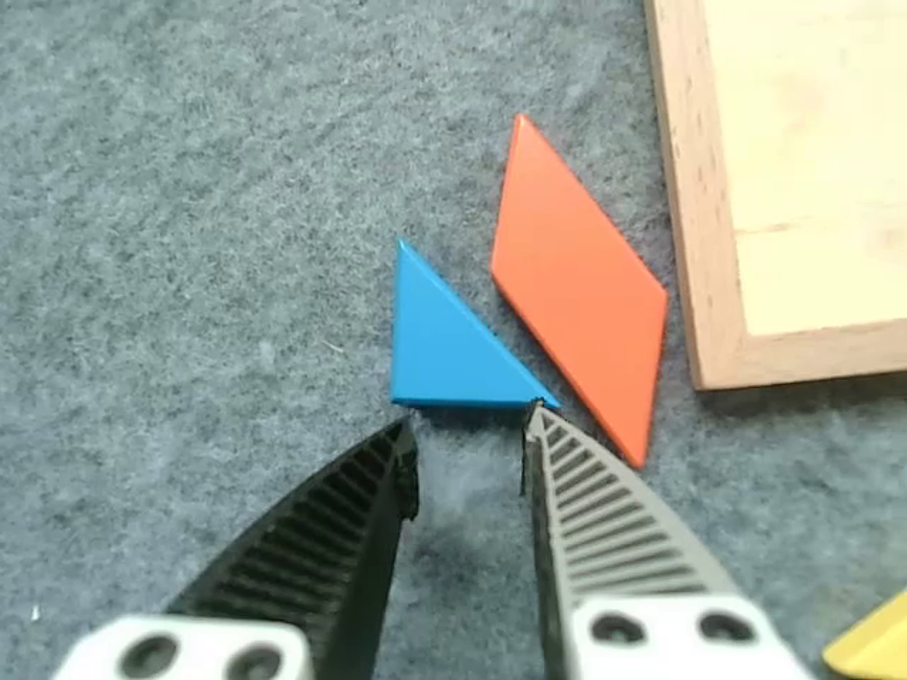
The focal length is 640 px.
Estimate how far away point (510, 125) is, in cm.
13.8
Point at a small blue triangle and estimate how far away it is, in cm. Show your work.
Pixel: (447, 346)
Endpoints: (395, 402), (480, 322)
Apparent span = √((480 - 395)² + (402 - 322)²) = 117 px
Real span ≈ 2.3 cm
Depth = focal length · real span / apparent span = 640 · 2.3 / 117 = 12.6 cm
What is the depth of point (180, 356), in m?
0.145
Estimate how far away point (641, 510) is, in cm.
9.7
